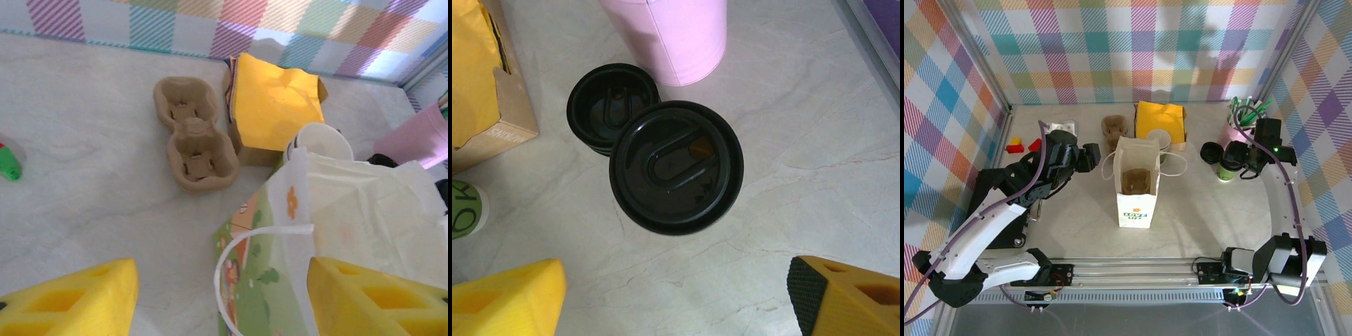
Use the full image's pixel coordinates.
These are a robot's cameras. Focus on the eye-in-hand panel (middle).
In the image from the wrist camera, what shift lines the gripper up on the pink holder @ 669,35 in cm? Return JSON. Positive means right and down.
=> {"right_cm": -0.5, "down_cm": -7.2}
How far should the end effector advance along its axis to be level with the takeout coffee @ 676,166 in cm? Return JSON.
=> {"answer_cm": 9.0}
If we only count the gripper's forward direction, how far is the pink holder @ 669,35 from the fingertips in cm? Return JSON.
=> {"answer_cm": 16.2}
